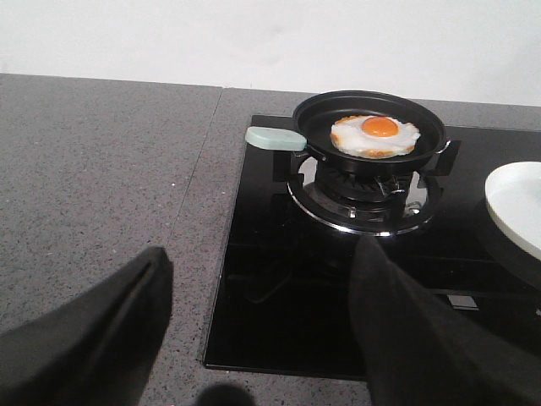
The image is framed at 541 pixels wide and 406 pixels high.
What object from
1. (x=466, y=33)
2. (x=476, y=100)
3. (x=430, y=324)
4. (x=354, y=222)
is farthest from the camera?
(x=476, y=100)

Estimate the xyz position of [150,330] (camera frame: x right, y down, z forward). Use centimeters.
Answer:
(-2.9, 3.5, 10.0)

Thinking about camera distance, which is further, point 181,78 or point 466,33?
point 181,78

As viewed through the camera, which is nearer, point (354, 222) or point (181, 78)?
point (354, 222)

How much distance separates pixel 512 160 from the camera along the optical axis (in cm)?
56.5

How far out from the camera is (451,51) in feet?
2.190

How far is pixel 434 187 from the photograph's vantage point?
19.31 inches

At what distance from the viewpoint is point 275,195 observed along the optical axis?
48.8 cm

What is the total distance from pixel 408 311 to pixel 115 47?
0.721 m

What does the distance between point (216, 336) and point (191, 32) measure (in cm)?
50.5

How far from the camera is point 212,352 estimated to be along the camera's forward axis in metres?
0.328

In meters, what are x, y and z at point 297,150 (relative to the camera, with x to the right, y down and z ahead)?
(0.025, -0.032, 0.391)

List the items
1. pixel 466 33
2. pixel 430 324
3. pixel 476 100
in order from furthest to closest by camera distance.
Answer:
pixel 476 100
pixel 466 33
pixel 430 324

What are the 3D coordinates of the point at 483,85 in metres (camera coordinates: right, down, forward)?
(0.354, -0.165, 0.698)

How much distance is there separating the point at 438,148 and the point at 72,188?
0.409m

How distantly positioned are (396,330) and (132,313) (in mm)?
58

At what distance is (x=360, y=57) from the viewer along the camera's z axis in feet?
2.240

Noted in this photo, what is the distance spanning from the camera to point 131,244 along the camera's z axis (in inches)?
16.53

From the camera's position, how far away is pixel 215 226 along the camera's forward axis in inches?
17.54

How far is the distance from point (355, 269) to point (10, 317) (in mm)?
343

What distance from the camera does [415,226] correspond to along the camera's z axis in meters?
0.441

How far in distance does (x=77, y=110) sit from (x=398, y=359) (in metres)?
0.659

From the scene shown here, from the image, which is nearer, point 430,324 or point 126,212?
point 430,324
